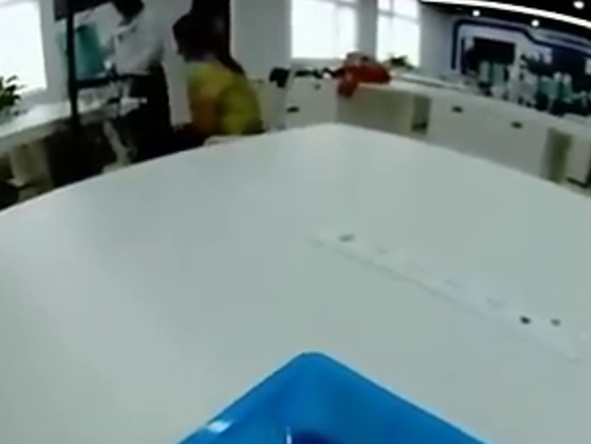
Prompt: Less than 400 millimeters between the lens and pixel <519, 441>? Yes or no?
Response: yes

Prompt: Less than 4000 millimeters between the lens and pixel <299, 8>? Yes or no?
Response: no

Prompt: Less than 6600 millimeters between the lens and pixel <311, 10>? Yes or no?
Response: yes

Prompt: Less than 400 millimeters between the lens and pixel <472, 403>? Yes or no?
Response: yes

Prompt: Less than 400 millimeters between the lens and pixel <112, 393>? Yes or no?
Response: yes

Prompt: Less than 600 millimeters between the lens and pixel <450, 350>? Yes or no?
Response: yes

